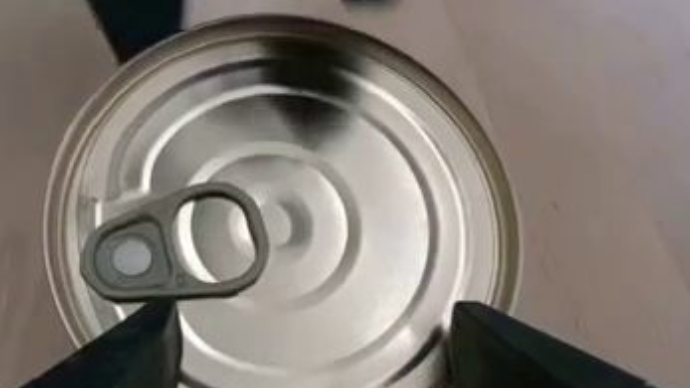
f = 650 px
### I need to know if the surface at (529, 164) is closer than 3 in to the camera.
No

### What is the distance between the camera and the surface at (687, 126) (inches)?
As far as I can tell, the surface at (687, 126) is 9.5 in from the camera.

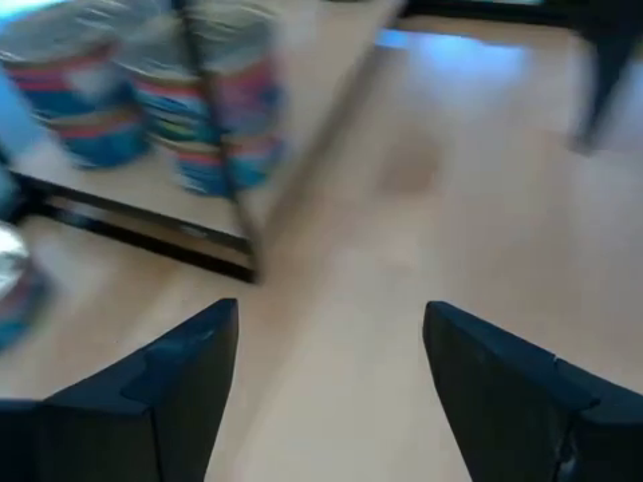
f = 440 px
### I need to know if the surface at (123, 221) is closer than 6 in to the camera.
No

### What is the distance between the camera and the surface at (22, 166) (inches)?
As far as I can tell, the surface at (22, 166) is 11.6 in from the camera.

